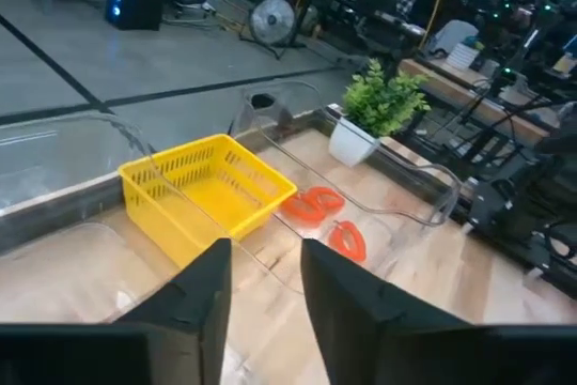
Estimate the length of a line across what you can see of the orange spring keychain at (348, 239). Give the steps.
Real size ≈ 4.5 cm
Edges: (332, 230), (365, 249)
Size in the image = √((365 − 332)² + (249 − 230)²) = 38 px
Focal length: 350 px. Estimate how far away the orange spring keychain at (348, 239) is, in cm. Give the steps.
Depth = focal length × real size / size in the image = 350 × 4.5 / 38 = 41.4 cm
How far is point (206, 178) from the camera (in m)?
0.436
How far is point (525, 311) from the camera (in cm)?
45.0
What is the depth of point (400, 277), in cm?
42.1
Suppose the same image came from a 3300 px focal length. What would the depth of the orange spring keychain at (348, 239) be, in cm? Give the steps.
Depth = focal length × real size / size in the image = 3300 × 4.5 / 38 = 390.8 cm
